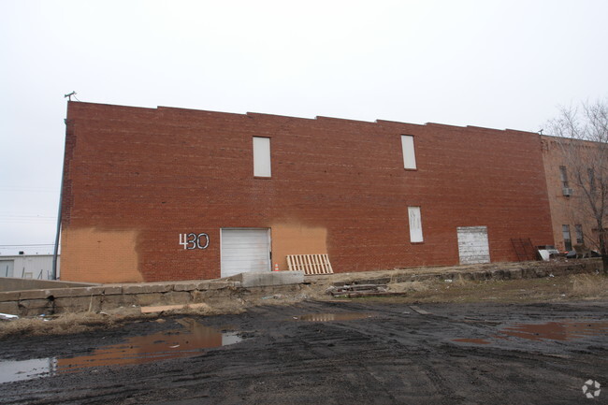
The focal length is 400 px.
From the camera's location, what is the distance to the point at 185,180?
18.6 metres

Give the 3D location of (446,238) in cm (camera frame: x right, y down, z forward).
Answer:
(837, 208, 2338)

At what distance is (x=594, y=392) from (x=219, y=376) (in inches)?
141

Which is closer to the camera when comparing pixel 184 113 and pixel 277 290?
pixel 277 290

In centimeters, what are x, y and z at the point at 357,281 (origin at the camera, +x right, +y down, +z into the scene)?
(208, 304, 1545)

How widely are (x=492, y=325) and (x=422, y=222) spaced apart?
16.5 meters

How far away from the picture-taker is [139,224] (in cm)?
1756

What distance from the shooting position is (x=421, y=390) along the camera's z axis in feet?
12.2

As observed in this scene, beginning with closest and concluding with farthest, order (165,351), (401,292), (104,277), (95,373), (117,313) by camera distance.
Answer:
(95,373) → (165,351) → (117,313) → (401,292) → (104,277)

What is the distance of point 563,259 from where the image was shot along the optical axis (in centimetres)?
2412

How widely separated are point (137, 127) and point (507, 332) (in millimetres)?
17039

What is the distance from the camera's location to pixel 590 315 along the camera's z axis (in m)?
7.57

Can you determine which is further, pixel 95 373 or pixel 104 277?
pixel 104 277

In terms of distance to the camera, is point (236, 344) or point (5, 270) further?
point (5, 270)

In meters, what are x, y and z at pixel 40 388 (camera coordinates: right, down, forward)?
(-2.80, 1.98, 4.24)

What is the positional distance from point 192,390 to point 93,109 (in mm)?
17111

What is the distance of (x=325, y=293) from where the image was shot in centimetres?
1380

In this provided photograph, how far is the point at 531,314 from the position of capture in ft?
26.5

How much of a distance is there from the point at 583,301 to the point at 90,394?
413 inches

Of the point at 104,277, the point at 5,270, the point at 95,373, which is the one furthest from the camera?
the point at 5,270

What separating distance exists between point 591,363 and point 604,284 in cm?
1016

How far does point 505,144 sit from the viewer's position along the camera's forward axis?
26391mm

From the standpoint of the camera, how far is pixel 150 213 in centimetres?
1778
